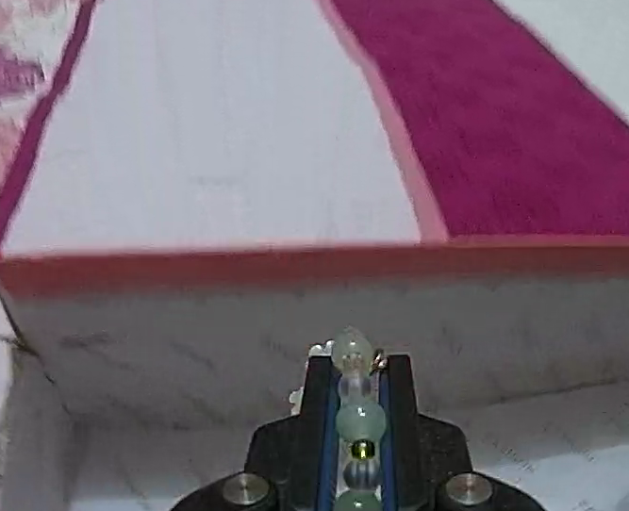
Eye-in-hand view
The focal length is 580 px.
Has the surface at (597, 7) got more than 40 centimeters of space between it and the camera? yes
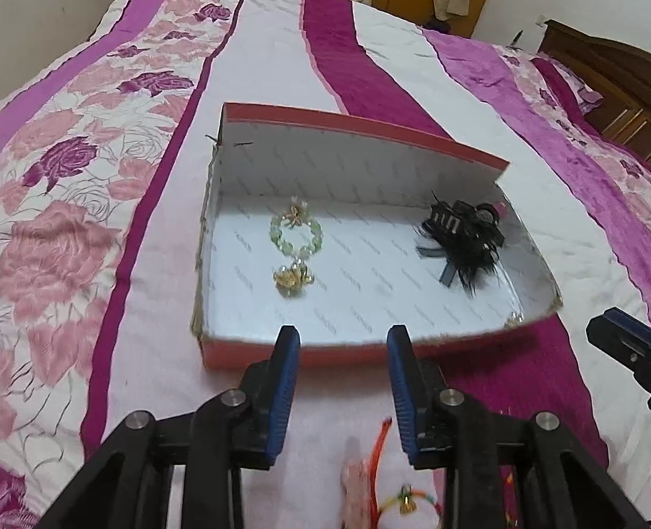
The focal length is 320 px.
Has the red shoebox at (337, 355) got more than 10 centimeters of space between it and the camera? yes
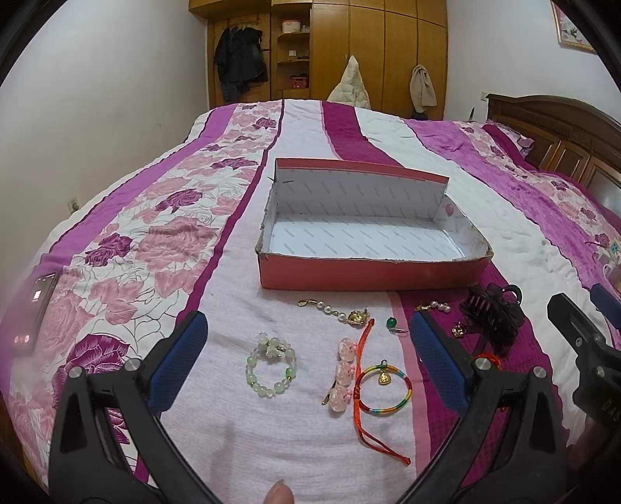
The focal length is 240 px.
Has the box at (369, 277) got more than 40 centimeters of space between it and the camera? no
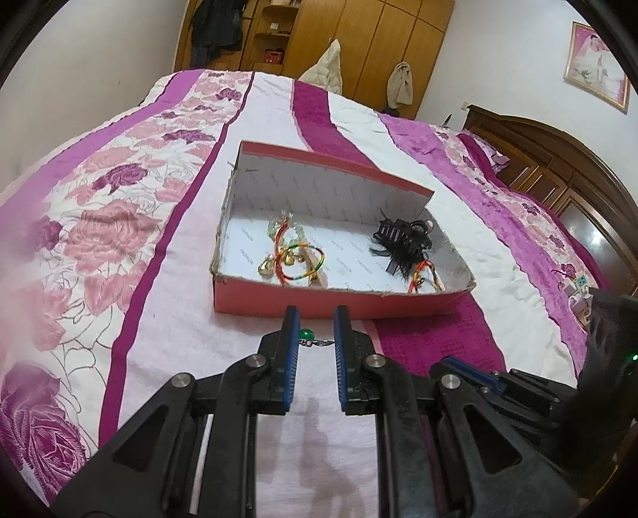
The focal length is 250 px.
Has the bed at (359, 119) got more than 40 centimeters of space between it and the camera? yes
